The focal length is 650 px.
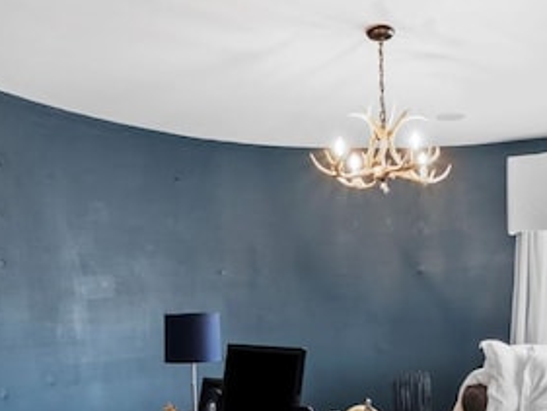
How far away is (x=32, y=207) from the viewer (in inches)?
155

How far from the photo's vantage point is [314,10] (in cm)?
267

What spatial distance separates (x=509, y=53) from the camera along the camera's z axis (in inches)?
118

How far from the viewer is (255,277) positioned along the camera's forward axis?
4.78m

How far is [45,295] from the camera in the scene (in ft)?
12.9

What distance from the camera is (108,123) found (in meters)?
4.38

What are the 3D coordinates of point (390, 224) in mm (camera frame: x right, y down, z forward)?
(912, 151, 4955)

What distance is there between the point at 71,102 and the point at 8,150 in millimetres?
431

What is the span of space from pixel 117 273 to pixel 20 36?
1660 millimetres

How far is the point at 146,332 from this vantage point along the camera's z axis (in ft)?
14.3

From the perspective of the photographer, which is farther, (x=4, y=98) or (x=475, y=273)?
(x=475, y=273)

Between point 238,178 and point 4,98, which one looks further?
point 238,178

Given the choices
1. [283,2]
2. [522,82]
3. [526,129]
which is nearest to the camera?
[283,2]

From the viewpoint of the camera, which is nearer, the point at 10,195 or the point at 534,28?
the point at 534,28

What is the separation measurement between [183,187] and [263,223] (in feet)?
2.04

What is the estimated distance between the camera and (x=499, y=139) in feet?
15.3

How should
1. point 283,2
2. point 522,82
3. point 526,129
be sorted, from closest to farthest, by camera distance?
point 283,2, point 522,82, point 526,129

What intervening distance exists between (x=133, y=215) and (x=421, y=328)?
2.24 metres

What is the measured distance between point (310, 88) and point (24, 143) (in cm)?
162

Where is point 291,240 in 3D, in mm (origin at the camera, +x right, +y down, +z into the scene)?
(146, 268, 4892)

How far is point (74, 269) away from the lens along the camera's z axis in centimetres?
408

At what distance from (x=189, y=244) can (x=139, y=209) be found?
410mm

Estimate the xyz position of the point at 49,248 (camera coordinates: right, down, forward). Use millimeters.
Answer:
(-1244, 262, 3985)
